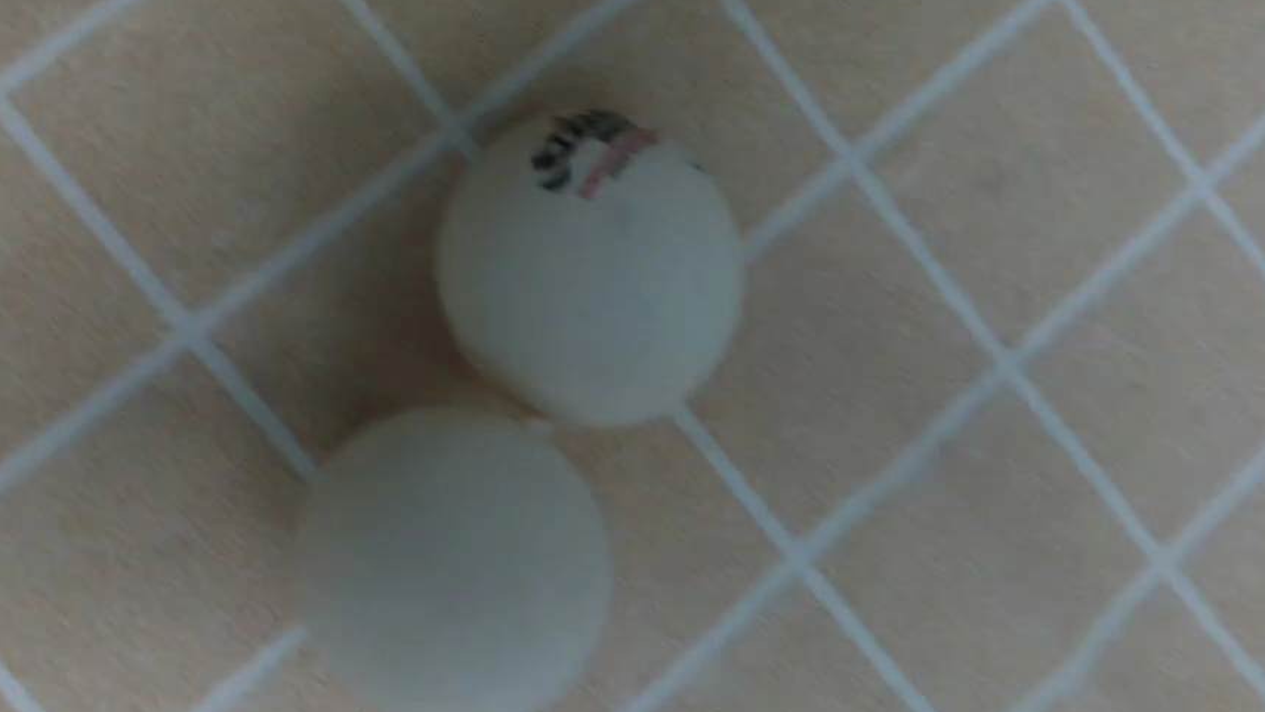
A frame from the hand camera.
> For the logo ball, is its width over 2 inches?
no
> Where in the image do you see the plain ball, and how far from the camera (in inches)?
column 454, row 569, 6 inches
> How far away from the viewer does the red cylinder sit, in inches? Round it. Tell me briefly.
There isn't a red cylinder in this view.
